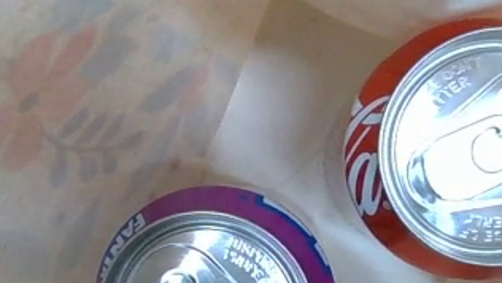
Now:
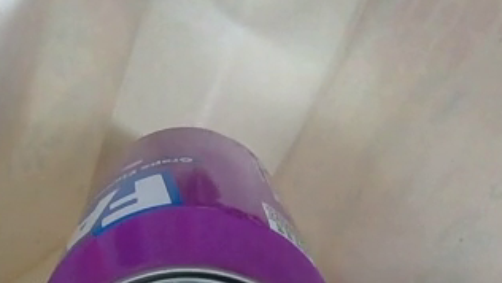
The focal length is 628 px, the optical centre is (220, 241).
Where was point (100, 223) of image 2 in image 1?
moved
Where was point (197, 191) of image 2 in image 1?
moved
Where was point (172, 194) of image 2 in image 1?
moved
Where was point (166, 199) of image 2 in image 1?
moved
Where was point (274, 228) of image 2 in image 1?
moved
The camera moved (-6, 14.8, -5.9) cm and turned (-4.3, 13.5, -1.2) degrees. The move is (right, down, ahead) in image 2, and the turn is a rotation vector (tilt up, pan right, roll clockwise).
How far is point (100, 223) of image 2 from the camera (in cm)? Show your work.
In image 1: it moved, so can't triangulate
Depth by eye ≈ 12.7 cm
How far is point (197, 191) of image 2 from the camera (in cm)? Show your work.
In image 1: it moved, so can't triangulate
Depth by eye ≈ 13.1 cm
